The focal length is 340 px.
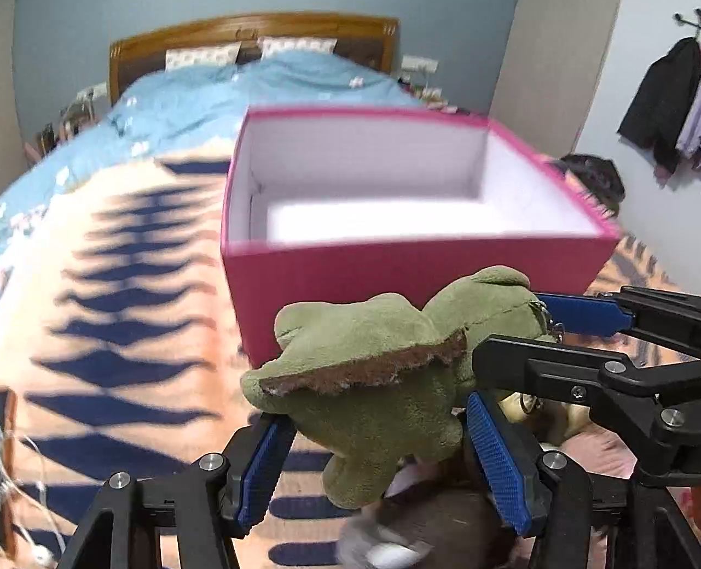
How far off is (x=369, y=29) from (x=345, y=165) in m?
1.878

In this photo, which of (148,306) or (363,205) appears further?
(363,205)

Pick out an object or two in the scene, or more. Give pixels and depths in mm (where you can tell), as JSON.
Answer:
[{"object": "grey plush", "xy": [427, 537]}, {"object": "green plush toy", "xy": [383, 378], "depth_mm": 92}, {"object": "open pink box", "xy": [410, 263], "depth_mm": 161}]

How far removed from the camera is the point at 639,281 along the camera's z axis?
0.334 meters

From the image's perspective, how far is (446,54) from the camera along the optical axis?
1.834m

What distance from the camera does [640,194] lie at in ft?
3.690

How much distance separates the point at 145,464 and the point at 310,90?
1.521m

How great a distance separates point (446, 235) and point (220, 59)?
1897 millimetres

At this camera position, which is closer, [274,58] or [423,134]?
[423,134]

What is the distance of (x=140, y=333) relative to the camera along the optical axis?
226mm

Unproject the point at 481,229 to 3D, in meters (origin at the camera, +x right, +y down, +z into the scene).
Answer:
(0.145, -0.063, 0.355)

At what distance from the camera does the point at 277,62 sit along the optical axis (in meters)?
1.362

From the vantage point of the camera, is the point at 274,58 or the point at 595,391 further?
the point at 274,58

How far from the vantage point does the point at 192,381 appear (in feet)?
0.656

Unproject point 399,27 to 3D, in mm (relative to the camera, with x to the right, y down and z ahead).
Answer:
(251, -1638, 1665)

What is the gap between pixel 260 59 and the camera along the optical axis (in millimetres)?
1385

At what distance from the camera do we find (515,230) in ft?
1.136

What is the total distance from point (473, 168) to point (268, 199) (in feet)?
0.843
